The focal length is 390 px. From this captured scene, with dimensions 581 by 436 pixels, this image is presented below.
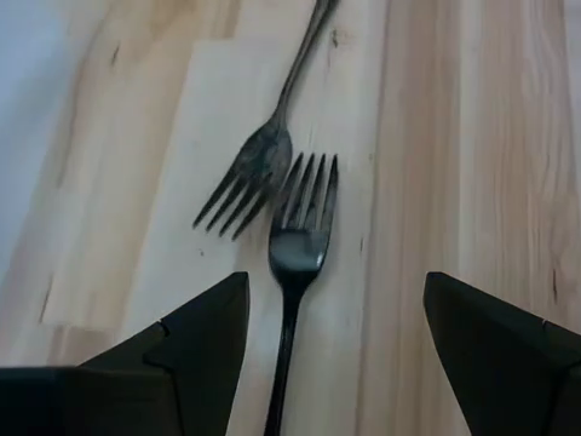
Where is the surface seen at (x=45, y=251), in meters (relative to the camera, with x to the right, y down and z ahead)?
(-0.111, 0.015, 0.180)

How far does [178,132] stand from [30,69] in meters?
0.093

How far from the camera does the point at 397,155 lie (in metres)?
0.162

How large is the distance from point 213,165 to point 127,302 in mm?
69

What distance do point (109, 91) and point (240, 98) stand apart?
71 millimetres

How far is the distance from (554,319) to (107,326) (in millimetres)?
171

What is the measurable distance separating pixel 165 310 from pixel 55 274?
0.057 m

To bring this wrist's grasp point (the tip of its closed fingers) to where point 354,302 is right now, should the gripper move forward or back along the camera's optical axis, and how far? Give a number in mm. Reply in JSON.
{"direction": "forward", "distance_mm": 38}

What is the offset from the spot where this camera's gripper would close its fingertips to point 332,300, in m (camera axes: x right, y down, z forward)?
(0.003, 0.011, 0.040)

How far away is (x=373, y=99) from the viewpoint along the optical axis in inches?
6.78

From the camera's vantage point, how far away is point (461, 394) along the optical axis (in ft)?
0.280

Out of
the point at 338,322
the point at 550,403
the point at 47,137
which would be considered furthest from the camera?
the point at 47,137

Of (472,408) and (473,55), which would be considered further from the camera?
(473,55)

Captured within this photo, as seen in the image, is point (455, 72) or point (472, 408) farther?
point (455, 72)

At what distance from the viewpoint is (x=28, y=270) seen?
0.178 meters

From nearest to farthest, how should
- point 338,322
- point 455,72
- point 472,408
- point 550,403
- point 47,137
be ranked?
point 550,403 → point 472,408 → point 338,322 → point 455,72 → point 47,137

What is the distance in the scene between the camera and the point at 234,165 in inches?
6.79

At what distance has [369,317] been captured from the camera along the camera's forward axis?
14.4 cm

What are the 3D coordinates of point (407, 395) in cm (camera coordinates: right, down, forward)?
(4.1, 6.2, 13.4)

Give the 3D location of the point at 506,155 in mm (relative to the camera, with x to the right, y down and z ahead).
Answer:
(86, -25, 153)

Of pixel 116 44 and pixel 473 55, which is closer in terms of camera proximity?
pixel 473 55

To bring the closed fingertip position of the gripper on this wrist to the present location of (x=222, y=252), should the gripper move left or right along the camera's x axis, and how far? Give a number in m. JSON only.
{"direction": "left", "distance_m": 0.041}

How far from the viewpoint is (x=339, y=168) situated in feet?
0.541

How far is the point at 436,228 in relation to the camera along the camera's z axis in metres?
0.150

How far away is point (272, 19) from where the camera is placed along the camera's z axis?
0.646 ft

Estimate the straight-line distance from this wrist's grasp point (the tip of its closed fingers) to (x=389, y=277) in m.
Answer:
0.045

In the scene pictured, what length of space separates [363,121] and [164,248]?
0.102 m
